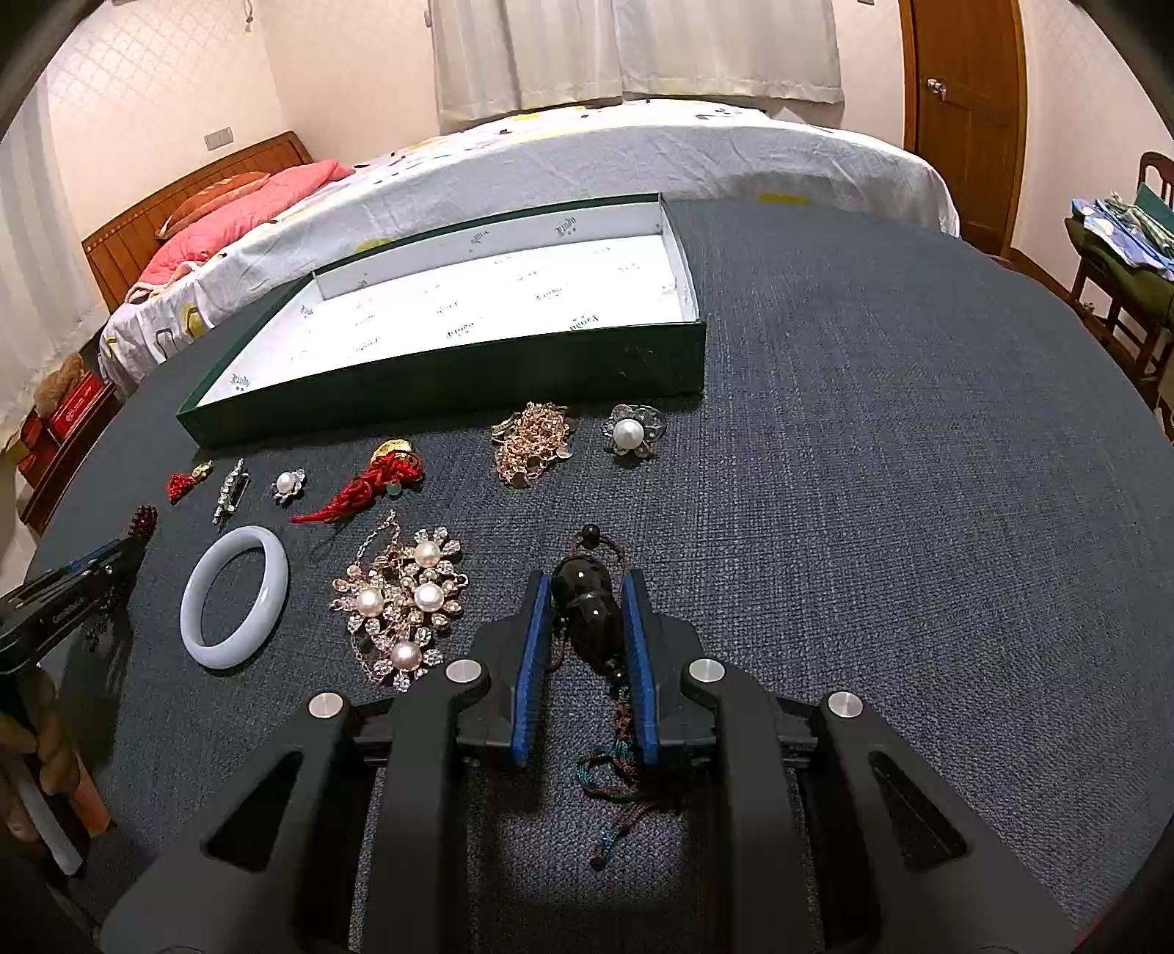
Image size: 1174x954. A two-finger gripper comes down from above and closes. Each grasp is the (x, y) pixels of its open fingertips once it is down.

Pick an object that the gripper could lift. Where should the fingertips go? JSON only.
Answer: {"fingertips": [[342, 468], [344, 563]]}

